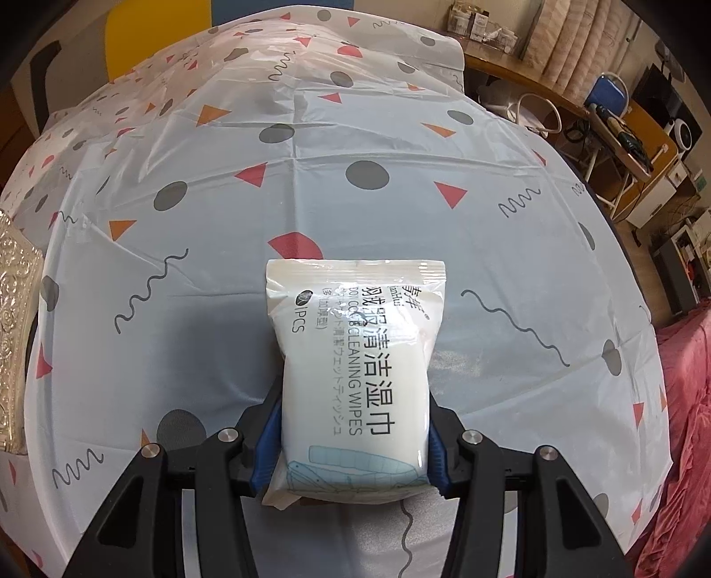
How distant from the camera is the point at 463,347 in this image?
0.135 m

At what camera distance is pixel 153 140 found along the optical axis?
6.92 inches

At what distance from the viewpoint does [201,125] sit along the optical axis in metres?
0.188

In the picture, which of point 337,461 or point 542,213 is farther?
point 542,213

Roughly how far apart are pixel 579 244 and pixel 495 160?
0.112 meters

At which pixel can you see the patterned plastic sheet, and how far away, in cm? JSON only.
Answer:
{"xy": [400, 133], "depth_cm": 20.4}

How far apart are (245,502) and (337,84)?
380 millimetres

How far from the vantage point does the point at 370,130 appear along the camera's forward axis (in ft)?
0.662

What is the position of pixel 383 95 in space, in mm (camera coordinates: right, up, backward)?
(39, 243, -237)

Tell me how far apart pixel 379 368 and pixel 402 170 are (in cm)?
15.8

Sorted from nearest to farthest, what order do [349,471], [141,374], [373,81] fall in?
[349,471], [141,374], [373,81]

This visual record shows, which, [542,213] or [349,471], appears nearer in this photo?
[349,471]

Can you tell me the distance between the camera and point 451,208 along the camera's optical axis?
6.82 inches

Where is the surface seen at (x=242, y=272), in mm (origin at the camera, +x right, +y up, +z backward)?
(-60, 21, -144)

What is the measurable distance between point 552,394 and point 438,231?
126mm

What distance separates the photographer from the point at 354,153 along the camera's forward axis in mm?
187

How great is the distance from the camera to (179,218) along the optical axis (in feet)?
0.518

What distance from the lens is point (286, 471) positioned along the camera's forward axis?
79mm
